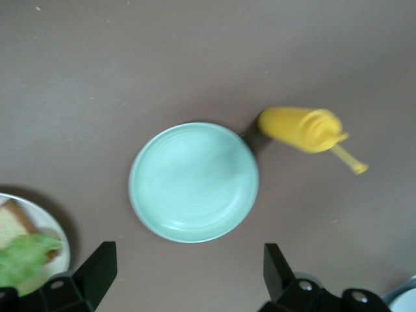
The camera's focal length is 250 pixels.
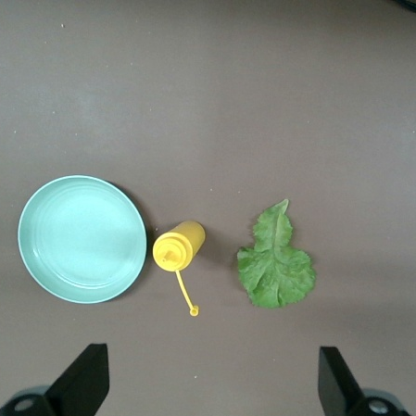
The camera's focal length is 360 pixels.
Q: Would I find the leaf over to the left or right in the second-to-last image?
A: Left.
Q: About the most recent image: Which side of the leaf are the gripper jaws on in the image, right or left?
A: Left.
